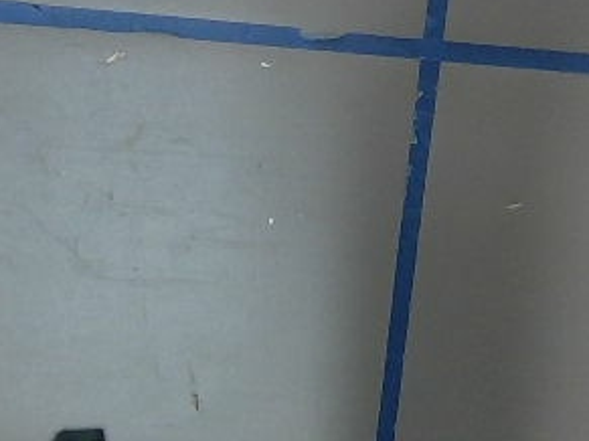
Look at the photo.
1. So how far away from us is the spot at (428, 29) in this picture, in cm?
The spot at (428, 29) sits about 45 cm away.
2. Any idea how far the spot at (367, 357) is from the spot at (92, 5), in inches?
About 9 in apart.
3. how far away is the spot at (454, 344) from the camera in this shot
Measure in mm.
Approximately 489 mm.
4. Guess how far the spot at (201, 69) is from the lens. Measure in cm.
Roughly 45 cm.
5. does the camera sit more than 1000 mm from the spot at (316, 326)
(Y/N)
N
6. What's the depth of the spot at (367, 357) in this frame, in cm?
About 49 cm from the camera.
